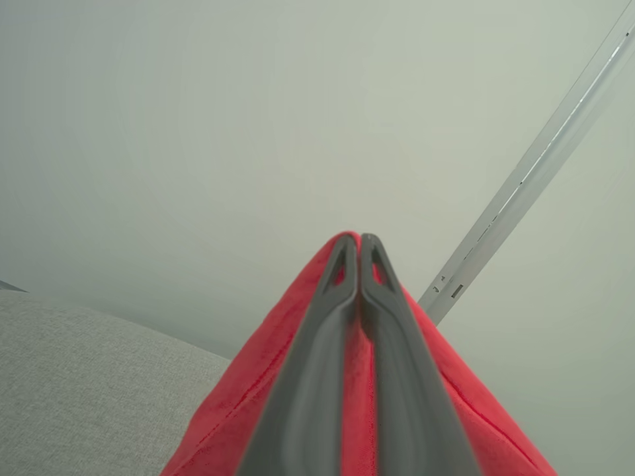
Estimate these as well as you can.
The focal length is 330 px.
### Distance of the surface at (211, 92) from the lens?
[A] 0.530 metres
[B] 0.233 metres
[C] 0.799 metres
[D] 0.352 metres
[A]

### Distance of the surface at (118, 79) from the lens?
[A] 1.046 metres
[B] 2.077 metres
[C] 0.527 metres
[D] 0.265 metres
[C]

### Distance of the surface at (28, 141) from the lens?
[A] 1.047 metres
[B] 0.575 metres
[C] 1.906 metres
[B]

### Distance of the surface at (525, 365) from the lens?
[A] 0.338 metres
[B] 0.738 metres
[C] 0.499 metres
[B]

